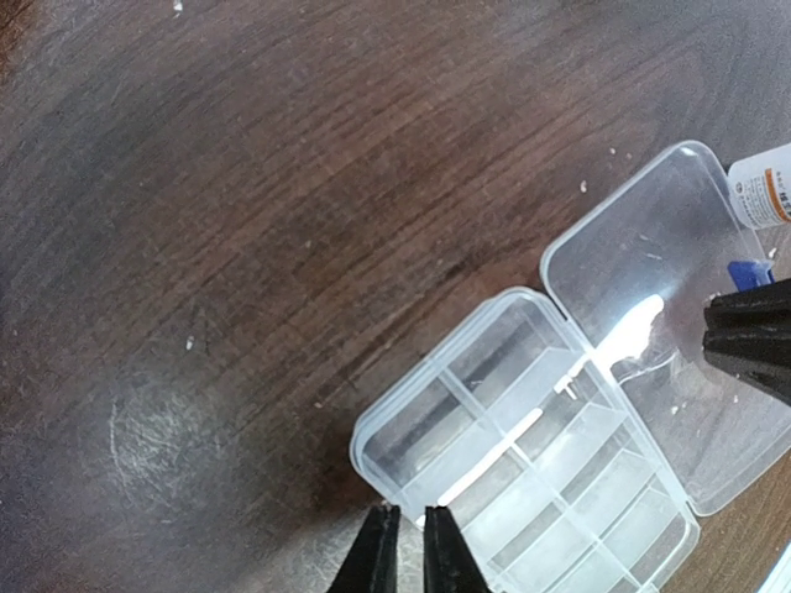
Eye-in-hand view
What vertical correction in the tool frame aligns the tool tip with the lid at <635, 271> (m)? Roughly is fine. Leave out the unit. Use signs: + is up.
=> 0.04
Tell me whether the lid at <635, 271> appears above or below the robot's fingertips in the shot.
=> above
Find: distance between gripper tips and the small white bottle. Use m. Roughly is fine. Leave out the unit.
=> 0.18
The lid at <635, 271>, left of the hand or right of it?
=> right
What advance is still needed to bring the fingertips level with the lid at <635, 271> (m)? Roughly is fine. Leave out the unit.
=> 0.06
